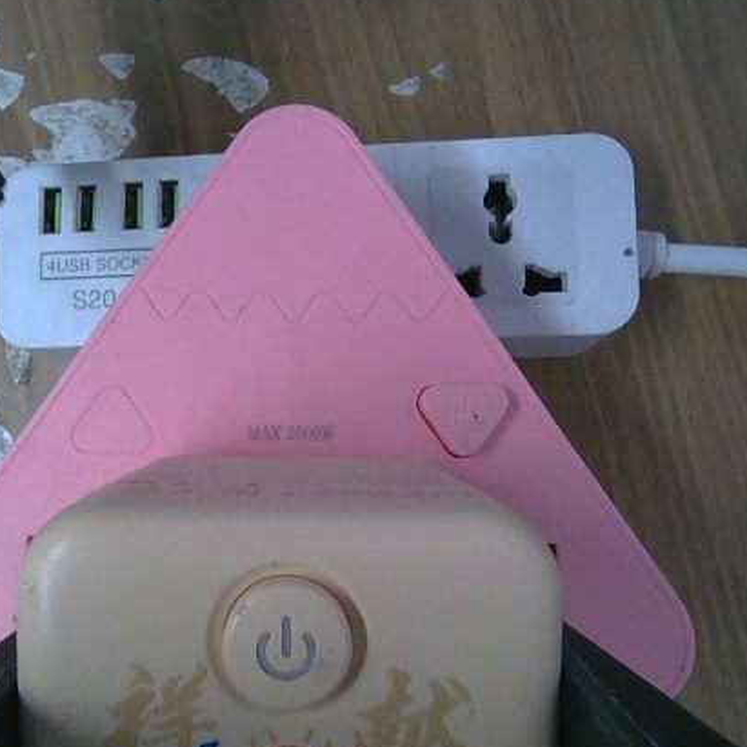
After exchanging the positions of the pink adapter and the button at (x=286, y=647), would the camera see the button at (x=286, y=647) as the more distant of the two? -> yes
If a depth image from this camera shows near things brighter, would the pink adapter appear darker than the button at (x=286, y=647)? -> yes
